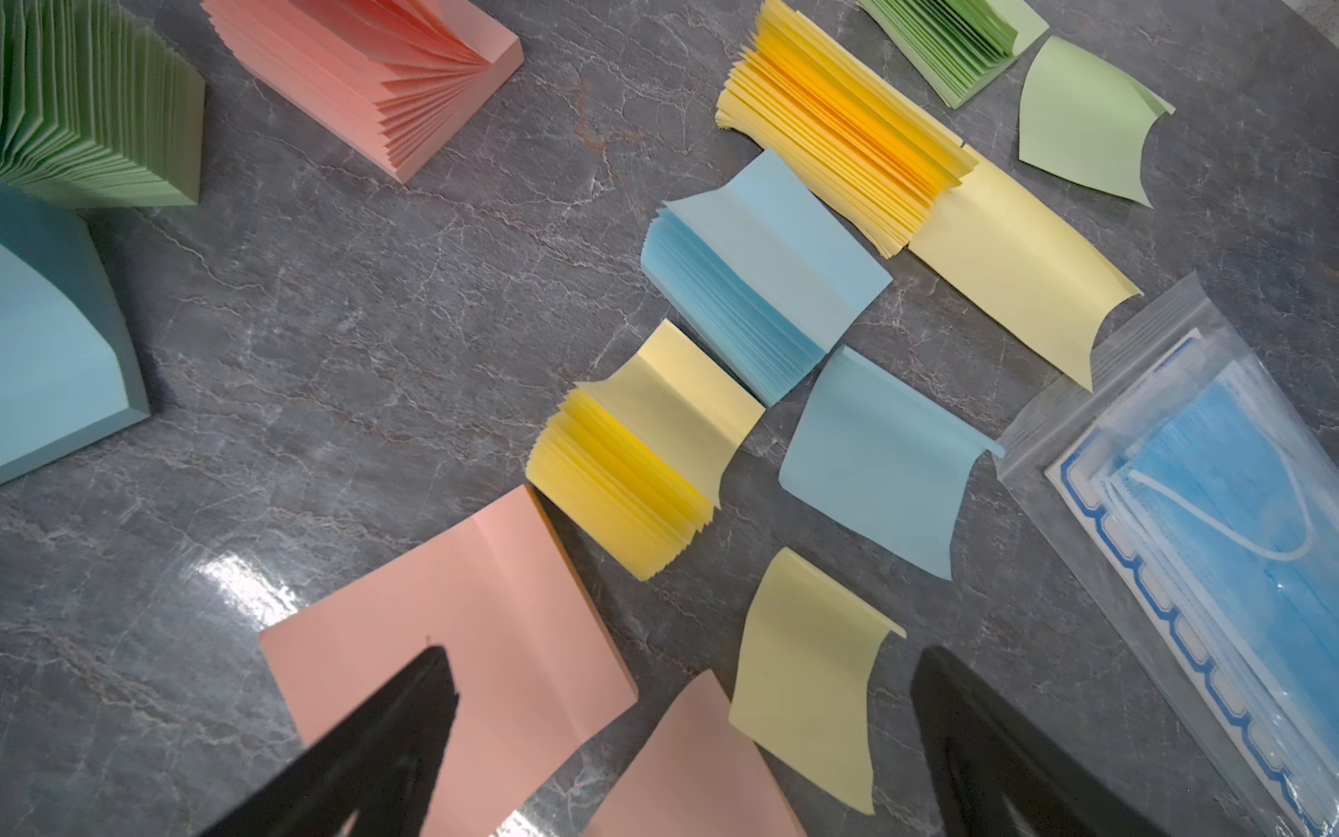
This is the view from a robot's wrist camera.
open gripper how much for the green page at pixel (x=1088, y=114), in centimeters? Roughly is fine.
8 centimeters
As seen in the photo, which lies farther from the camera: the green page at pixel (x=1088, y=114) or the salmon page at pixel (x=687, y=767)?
The green page
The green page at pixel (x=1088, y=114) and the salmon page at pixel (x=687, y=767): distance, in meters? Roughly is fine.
0.38 meters
